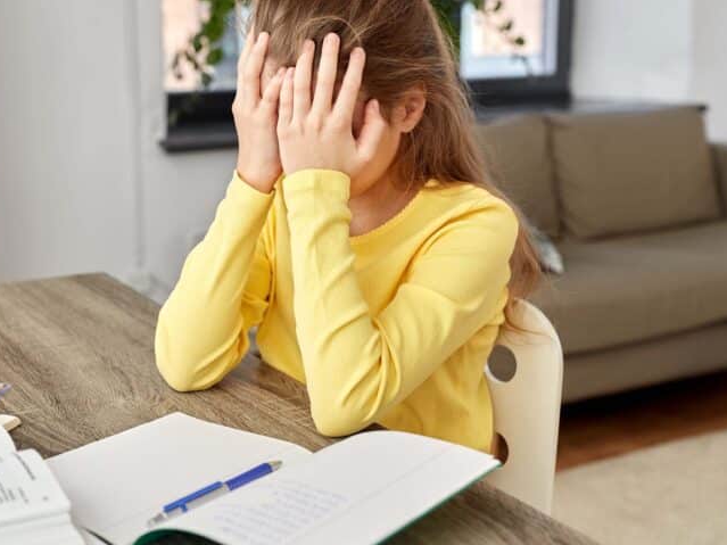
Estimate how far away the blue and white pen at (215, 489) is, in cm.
85.2
